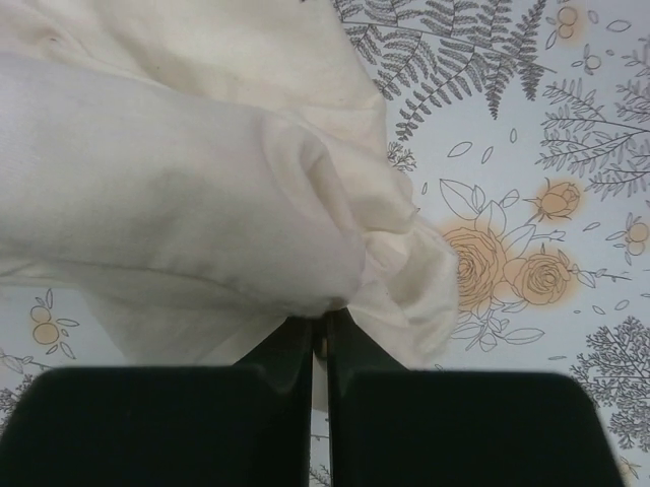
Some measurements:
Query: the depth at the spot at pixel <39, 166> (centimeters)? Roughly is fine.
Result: 14cm
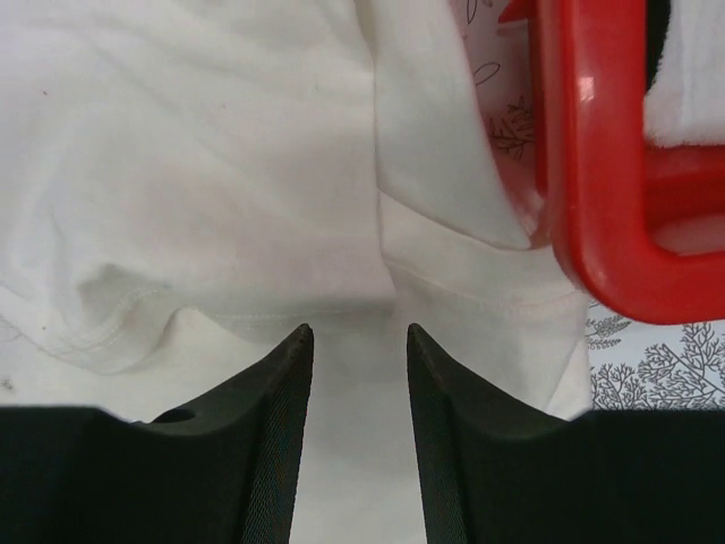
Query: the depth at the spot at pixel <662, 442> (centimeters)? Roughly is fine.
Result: 3cm
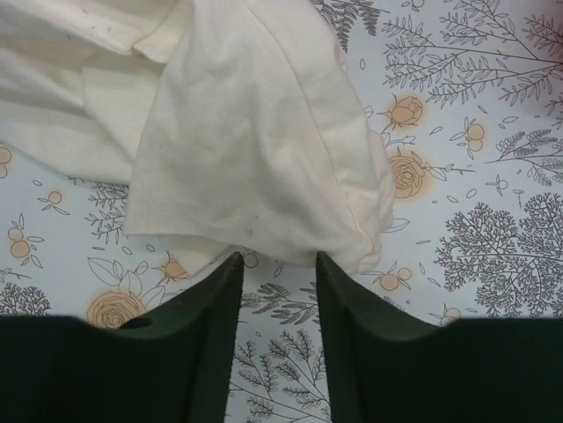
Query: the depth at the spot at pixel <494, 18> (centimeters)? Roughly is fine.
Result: 20cm
